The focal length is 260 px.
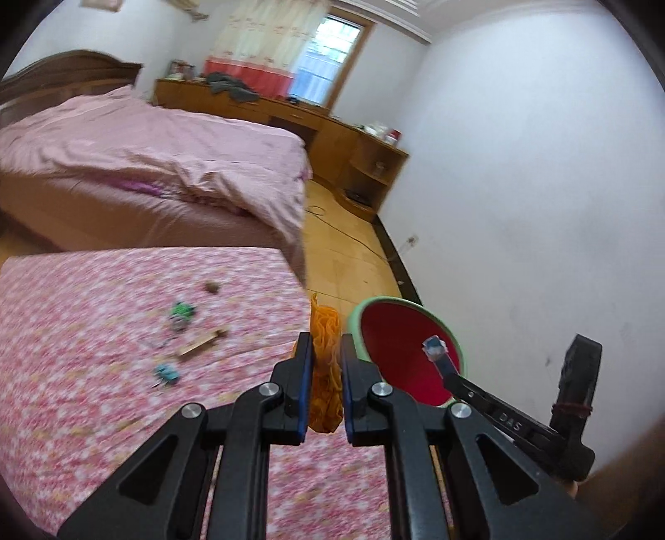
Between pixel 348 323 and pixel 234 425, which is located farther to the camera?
pixel 348 323

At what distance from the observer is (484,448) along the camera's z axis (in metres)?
0.048

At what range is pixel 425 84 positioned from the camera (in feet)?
6.856

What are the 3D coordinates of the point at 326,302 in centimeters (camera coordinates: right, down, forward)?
(-1.3, 14.3, 132.9)

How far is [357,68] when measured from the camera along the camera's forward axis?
245.4 centimetres

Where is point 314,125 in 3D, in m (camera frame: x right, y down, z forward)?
(-0.172, -1.731, 2.605)

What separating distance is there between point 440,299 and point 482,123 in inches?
46.50

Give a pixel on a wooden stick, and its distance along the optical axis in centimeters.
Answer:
(201, 343), 26.3 centimeters

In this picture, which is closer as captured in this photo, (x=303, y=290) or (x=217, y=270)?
(x=217, y=270)

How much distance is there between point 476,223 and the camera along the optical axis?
1.191m

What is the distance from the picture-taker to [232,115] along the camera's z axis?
7.850 feet

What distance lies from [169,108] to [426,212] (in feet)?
10.215

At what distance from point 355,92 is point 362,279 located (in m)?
2.569

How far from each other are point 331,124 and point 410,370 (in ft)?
9.155

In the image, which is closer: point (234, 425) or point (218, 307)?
point (234, 425)

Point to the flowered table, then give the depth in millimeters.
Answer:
[124,373], 193 millimeters

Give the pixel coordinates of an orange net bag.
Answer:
(326, 361)

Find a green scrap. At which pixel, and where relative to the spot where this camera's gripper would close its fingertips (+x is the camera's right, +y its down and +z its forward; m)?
(181, 312), offset (-0.182, 0.013, 0.146)

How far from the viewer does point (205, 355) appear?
262 millimetres

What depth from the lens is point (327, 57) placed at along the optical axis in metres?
2.463

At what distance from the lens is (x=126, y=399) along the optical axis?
0.573ft
